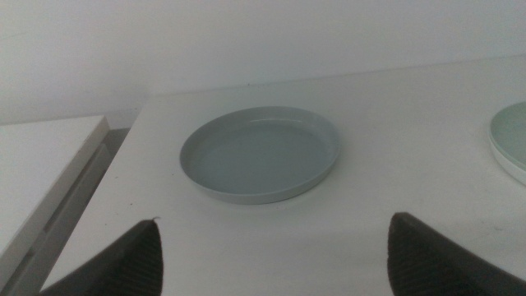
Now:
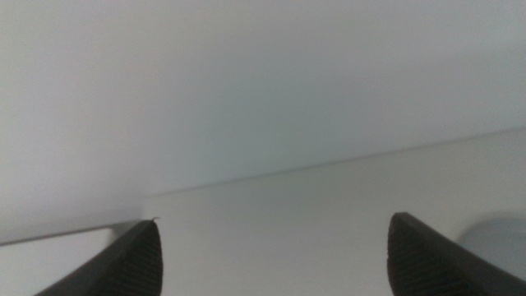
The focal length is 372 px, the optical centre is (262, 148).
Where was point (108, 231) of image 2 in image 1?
[102, 117]
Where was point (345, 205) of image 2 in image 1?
[364, 103]
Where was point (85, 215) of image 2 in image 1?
[79, 113]
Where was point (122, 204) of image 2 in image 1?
[120, 103]
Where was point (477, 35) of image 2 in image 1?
out of view
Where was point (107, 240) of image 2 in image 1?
[96, 124]
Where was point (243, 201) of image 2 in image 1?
[250, 99]
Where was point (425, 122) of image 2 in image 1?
[459, 35]
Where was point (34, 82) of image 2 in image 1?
out of view
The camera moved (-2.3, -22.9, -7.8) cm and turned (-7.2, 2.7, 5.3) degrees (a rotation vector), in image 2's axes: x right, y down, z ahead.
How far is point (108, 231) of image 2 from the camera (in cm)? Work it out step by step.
In image 1: (102, 117)
Lens distortion: small
Without the rotation = (102, 117) rotated by (7.2, -2.7, -5.3) degrees = (73, 84)
Shift in y = 84 - 231 = -147 px
Pixels from centre = 84 - 148 = -64 px
Depth = (focal length * move down - pixels from centre * move ahead) / shift = (372 * (-22.9) - (-64) * (-7.8)) / (-147) = (-8518.8 - 499.2) / (-147) = -9018 / (-147) = 61.3 cm
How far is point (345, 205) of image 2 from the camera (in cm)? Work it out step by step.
In image 1: (364, 103)
Lens distortion: small
Without the rotation = (364, 103) rotated by (7.2, -2.7, -5.3) degrees = (341, 47)
Shift in y = 47 - 205 = -158 px
Pixels from centre = 47 - 148 = -101 px
Depth = (focal length * move down - pixels from centre * move ahead) / shift = (372 * (-22.9) - (-101) * (-7.8)) / (-158) = (-8518.8 - 787.8) / (-158) = -9306.6 / (-158) = 58.9 cm
